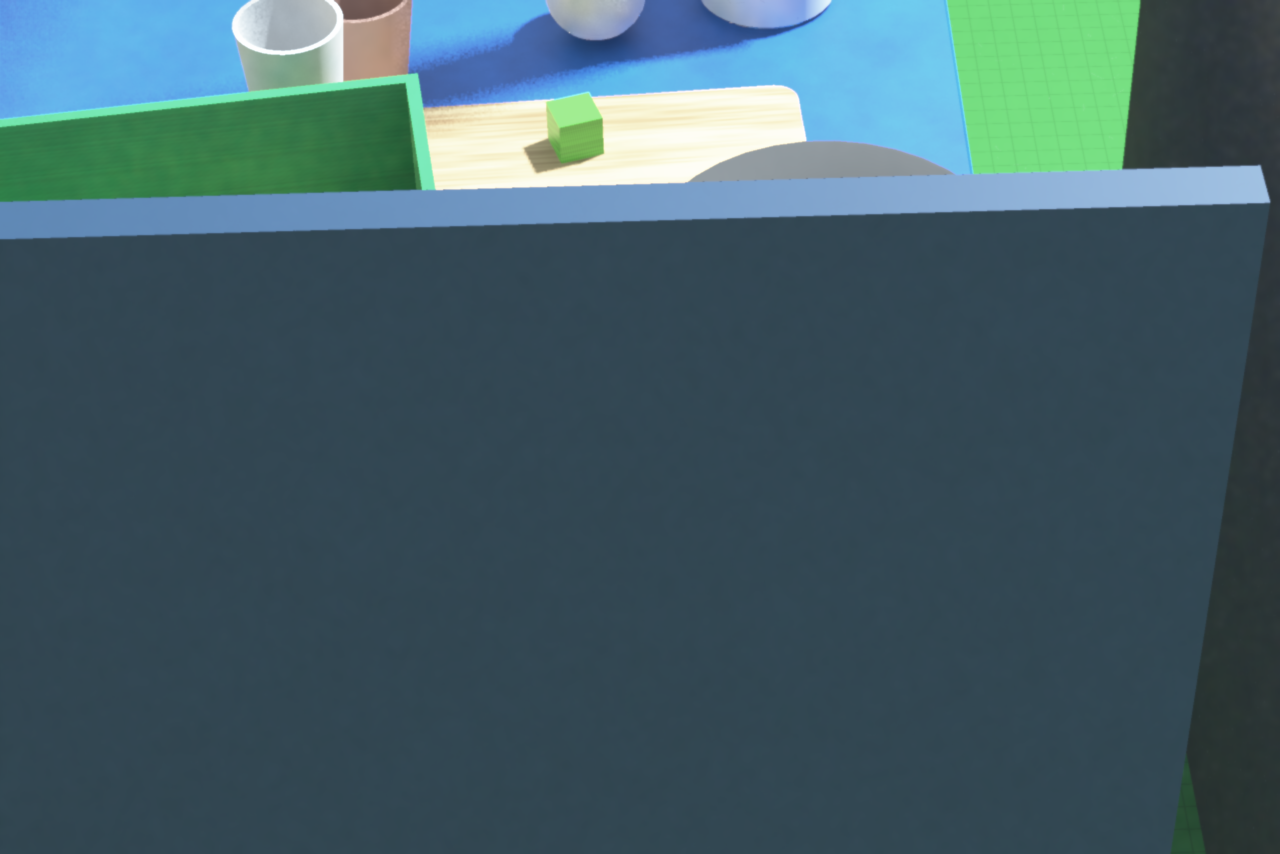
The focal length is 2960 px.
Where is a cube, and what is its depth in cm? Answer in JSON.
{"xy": [575, 127], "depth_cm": 182.6}
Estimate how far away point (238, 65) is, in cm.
192.6
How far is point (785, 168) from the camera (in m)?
1.807
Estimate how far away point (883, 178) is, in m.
1.008
